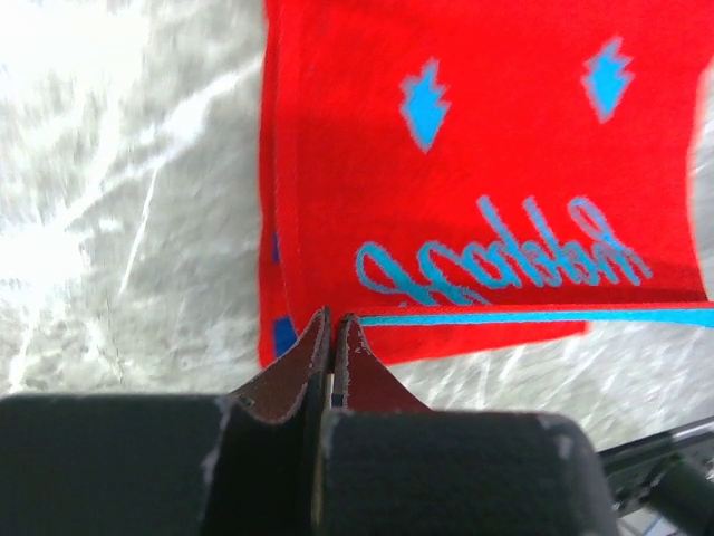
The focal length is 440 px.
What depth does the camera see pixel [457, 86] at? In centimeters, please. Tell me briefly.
21.8 cm or so.
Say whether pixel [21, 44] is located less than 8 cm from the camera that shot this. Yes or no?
No.
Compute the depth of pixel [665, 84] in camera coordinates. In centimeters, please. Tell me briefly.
About 25.5 cm from the camera.
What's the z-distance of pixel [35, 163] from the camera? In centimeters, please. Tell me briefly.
That's 16.6 cm.
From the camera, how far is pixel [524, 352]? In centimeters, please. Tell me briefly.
It's roughly 31.8 cm from the lens.
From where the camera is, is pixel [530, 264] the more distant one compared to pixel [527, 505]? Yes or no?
Yes.
